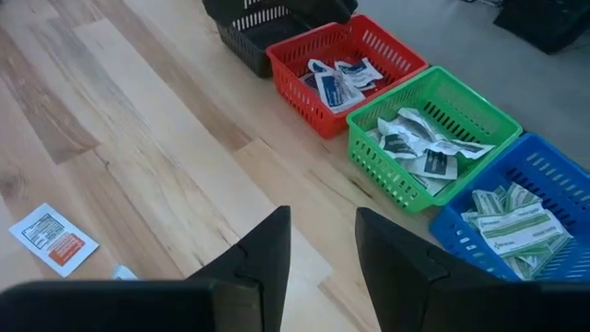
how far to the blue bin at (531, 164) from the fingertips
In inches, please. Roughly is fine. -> 12 in.
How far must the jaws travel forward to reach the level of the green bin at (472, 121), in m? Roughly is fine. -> 0.23 m.
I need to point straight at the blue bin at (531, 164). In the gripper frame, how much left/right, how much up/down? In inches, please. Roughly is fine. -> 9 in right, then 2 in down.
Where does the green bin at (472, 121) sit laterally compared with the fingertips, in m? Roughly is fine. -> 0.19 m right.
